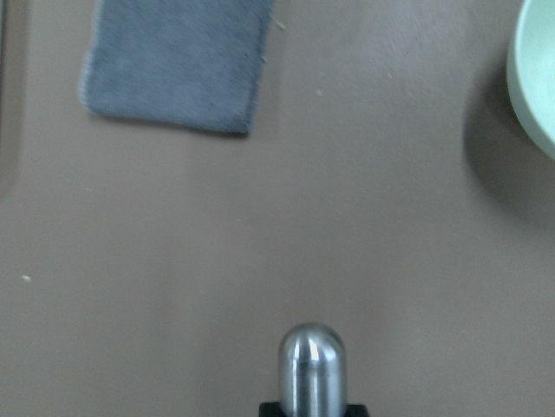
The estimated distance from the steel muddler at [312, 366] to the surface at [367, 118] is 18 cm.
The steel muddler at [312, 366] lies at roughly 12 cm from the camera.
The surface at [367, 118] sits 26 cm from the camera.
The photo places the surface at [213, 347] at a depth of 27 cm.
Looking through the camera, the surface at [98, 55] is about 29 cm away.
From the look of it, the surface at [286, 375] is 13 cm from the camera.
